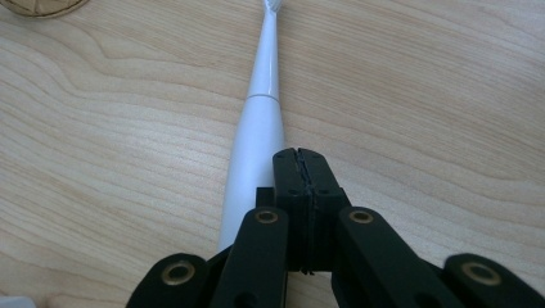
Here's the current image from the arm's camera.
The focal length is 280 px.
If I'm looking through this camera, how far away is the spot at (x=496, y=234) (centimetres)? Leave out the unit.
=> 11.6
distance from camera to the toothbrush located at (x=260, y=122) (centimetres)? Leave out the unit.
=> 11.0
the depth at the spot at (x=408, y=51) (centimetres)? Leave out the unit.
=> 15.0
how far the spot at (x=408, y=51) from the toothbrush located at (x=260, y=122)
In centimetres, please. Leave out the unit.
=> 9.8
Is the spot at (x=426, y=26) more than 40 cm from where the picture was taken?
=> no
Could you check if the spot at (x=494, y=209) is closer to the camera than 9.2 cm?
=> no
